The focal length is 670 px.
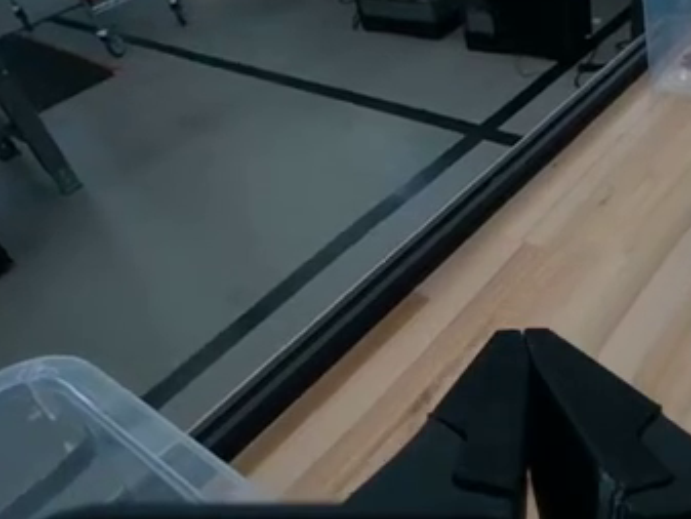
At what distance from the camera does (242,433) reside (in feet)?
1.270

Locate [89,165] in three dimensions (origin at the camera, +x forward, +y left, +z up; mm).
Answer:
(2738, 970, 366)

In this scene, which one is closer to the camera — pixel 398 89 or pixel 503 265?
pixel 503 265

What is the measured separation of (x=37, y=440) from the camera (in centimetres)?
26.7

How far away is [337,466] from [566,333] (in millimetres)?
151

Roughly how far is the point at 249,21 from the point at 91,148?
3.997 ft

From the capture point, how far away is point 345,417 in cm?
38.4

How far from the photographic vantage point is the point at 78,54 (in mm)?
3804

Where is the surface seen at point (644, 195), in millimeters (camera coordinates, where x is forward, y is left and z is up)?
(450, -215, 46)

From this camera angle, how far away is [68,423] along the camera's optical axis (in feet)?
0.860

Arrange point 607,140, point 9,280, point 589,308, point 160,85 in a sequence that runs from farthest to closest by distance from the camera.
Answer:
1. point 160,85
2. point 9,280
3. point 607,140
4. point 589,308

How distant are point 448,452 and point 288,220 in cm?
204.1

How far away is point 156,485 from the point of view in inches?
8.67

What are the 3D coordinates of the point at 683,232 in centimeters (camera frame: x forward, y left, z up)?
(41.2, -22.5, 1.8)

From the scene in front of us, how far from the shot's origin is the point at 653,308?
374 millimetres

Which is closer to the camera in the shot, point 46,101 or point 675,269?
point 675,269

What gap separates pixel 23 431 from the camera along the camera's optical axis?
0.858 ft

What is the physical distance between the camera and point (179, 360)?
5.743 feet

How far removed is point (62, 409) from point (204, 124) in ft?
8.643

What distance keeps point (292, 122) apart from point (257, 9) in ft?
4.732

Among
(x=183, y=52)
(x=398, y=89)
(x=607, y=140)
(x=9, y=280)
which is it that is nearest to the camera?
(x=607, y=140)

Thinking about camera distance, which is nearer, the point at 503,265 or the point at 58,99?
the point at 503,265

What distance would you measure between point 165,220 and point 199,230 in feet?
0.551
